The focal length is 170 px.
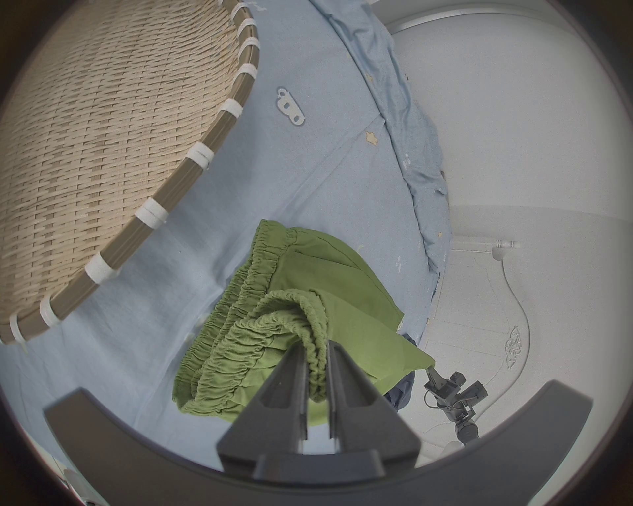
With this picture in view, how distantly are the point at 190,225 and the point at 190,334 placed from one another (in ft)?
0.286

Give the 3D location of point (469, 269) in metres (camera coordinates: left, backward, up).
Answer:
(-1.035, -0.908, -0.110)

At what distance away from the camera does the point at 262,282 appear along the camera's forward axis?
0.416 feet

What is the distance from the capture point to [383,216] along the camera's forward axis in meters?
0.335

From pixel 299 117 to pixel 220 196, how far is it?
0.139 m

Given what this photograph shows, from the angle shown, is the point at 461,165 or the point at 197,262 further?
the point at 461,165

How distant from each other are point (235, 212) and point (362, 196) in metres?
0.211

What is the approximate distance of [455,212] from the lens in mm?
1318

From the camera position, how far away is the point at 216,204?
0.403ft

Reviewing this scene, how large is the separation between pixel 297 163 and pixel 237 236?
4.14 inches

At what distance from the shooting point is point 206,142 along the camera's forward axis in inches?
2.15

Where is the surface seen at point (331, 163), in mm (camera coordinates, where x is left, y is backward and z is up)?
(-20, -215, 122)

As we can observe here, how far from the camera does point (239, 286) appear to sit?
0.427 feet

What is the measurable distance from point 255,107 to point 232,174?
3.13 inches

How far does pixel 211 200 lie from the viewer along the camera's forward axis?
4.71 inches

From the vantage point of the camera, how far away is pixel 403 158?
0.390m

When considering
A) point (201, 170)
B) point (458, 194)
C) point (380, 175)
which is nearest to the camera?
point (201, 170)

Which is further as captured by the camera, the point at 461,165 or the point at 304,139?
the point at 461,165

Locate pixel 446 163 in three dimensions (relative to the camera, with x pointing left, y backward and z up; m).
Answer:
(-1.078, -1.102, 0.748)

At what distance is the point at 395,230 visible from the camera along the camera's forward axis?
387 mm

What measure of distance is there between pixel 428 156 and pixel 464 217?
1.246m

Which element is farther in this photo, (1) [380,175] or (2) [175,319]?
(1) [380,175]

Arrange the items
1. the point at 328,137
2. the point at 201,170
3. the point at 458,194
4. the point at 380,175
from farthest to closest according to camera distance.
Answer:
the point at 458,194 > the point at 380,175 > the point at 328,137 > the point at 201,170
